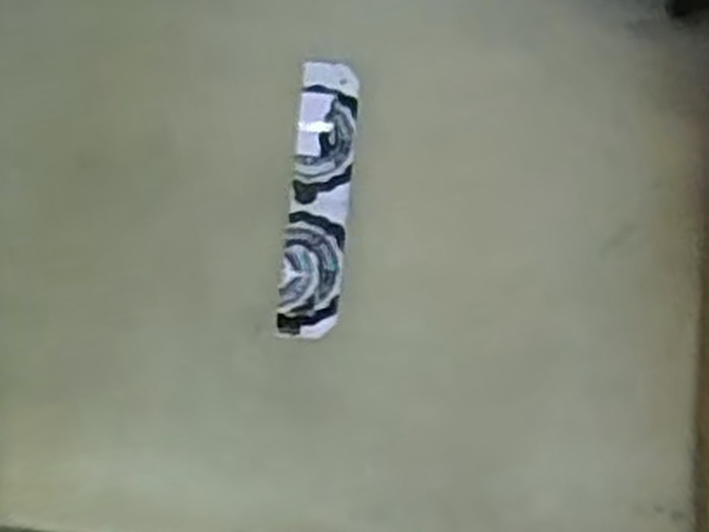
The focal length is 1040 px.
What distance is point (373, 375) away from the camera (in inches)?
23.09

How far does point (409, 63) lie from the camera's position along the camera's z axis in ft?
2.082

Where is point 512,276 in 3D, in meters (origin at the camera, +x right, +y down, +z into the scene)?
(0.090, 0.006, 0.603)

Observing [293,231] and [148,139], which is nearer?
[293,231]

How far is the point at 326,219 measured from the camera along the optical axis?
0.569 metres

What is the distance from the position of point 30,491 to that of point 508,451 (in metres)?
0.262

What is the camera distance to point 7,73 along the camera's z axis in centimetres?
61.8

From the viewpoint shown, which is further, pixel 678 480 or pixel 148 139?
pixel 148 139

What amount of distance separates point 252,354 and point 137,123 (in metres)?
0.163

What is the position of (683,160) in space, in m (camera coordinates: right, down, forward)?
(0.189, -0.061, 0.608)

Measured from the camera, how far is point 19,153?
0.610 m

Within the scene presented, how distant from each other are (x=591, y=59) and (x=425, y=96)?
99 millimetres

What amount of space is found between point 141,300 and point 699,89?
0.345m

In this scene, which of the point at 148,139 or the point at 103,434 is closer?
the point at 103,434

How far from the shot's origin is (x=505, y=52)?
629 millimetres

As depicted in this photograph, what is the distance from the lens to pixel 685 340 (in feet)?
1.936

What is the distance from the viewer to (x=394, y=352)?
59.2cm

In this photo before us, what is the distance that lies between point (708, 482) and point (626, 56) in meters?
0.244

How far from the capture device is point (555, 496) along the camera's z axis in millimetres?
571

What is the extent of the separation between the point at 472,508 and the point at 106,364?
217 millimetres

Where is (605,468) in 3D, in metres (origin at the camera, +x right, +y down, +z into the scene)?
(0.135, 0.109, 0.574)
